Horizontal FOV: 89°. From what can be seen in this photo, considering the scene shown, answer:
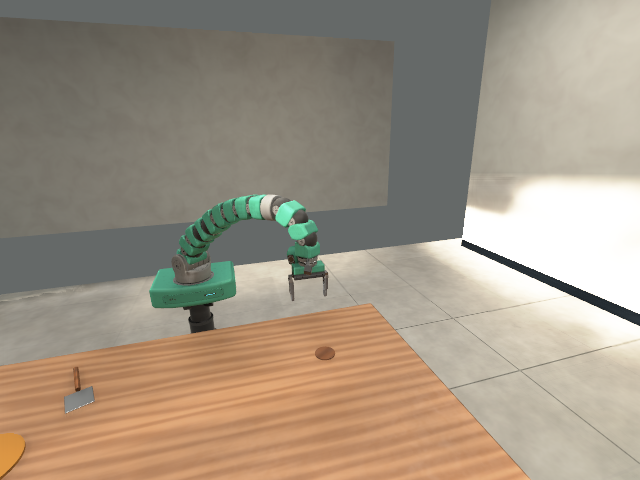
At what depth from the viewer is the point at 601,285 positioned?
9.668 ft

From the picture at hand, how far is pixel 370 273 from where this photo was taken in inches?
150.30

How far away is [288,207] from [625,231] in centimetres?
314.1

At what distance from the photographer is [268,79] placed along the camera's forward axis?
5.97m

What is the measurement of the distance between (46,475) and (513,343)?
277.1 centimetres

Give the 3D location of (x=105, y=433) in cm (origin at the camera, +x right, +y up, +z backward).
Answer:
(-63.2, -57.0, -95.4)

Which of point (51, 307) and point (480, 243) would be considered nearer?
point (51, 307)

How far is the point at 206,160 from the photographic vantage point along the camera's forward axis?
607.4cm

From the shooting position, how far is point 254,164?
6.34 metres

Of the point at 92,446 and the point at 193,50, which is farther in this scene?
the point at 193,50

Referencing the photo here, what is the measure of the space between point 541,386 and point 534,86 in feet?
9.69

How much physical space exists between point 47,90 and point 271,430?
6.58m

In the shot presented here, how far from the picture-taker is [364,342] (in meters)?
1.34

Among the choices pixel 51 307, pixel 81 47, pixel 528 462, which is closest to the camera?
pixel 528 462

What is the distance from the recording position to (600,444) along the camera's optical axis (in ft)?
5.54

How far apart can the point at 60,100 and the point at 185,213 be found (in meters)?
2.56

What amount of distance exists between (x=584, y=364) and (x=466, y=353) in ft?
2.55

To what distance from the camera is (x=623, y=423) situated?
1806 mm

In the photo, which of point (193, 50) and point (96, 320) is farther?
point (193, 50)

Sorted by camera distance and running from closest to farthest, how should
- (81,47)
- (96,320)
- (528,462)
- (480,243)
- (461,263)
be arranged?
(528,462), (96,320), (461,263), (480,243), (81,47)

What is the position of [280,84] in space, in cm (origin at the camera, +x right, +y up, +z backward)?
(-73.8, 290.7, -605.3)

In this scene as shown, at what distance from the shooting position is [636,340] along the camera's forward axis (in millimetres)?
2510

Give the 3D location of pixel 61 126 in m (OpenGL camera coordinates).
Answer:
(-4.237, 1.860, -5.308)
